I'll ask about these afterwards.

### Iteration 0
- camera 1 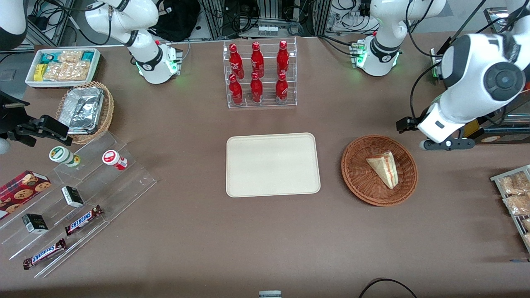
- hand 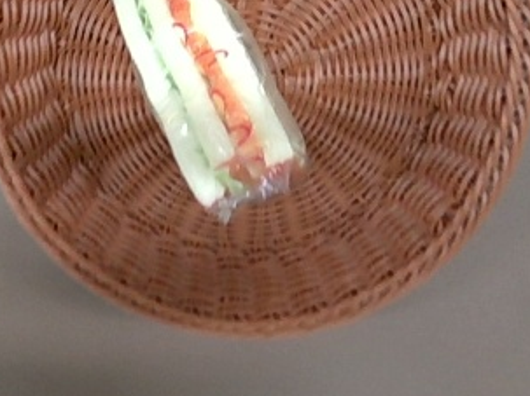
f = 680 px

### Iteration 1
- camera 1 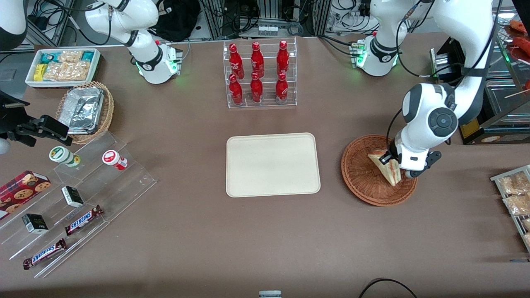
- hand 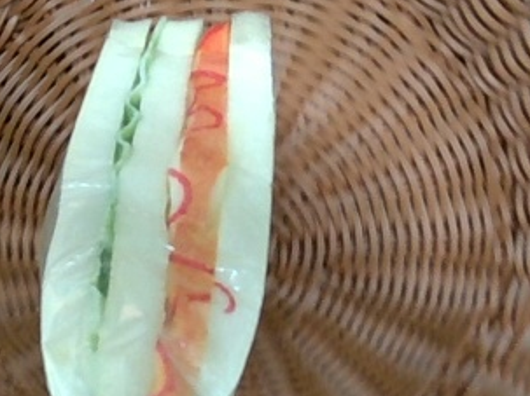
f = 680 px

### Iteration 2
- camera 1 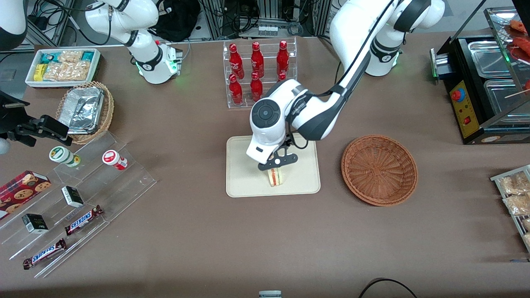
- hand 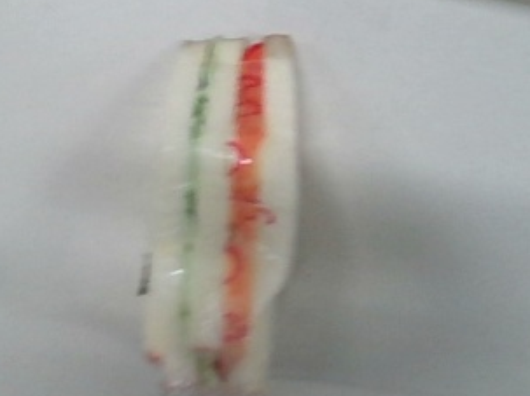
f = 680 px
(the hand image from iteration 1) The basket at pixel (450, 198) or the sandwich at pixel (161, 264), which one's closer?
sandwich
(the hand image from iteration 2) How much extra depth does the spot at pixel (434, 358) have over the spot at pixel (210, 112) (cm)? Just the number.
7.8
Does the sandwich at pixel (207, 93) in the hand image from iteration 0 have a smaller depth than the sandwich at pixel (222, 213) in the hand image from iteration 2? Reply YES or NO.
NO
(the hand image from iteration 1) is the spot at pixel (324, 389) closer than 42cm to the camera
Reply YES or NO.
YES
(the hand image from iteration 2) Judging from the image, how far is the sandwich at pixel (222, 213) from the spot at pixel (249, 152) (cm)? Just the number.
2.3
